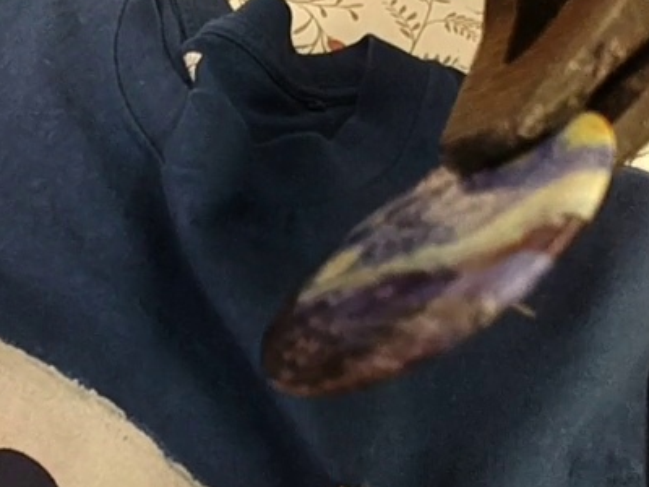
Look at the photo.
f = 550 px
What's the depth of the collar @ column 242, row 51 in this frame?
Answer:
7.1 in
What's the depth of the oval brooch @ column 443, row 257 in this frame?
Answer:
2.0 in
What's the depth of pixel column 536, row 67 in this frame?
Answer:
2.2 in
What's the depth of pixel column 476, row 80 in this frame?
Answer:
2.8 in
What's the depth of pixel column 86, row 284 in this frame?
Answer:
5.8 in
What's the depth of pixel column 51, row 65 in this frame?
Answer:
7.5 in
